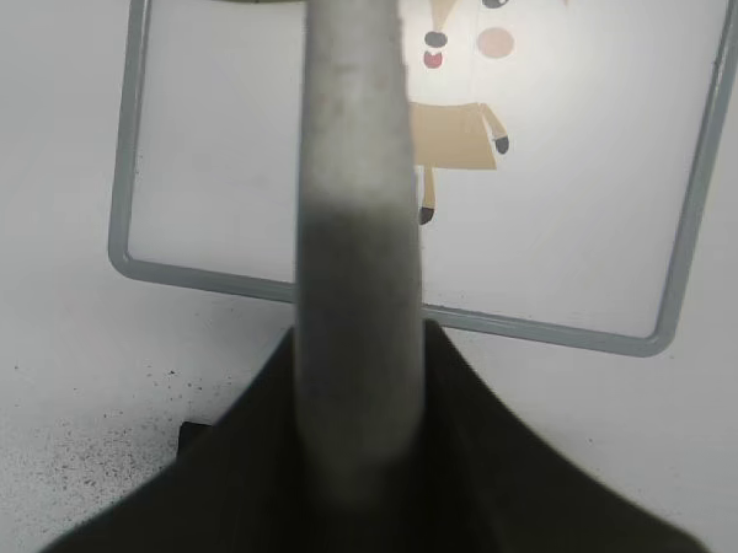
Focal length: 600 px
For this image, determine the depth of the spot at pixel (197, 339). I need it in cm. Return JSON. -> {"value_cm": 24.9}
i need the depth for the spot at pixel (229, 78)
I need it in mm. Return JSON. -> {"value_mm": 223}
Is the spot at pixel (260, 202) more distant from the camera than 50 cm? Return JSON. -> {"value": false}
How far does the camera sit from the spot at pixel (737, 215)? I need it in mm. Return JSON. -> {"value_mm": 224}
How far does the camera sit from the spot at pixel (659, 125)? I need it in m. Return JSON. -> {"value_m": 0.216}
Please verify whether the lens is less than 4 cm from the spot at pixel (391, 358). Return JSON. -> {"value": false}
